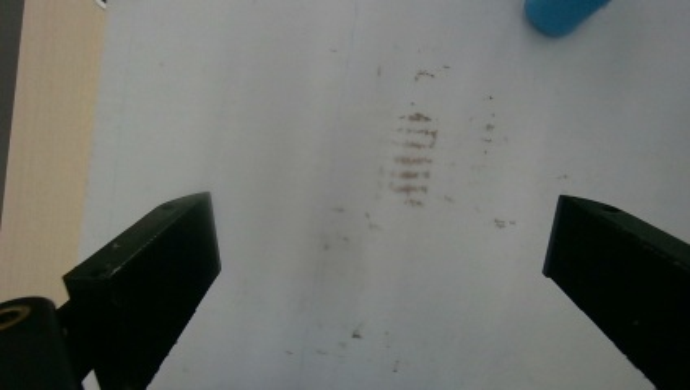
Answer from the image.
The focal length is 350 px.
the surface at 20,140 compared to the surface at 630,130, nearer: the surface at 630,130
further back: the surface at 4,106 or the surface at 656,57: the surface at 4,106
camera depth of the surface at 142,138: 293 millimeters
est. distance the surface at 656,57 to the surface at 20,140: 532 millimeters
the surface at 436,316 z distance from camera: 281 millimeters
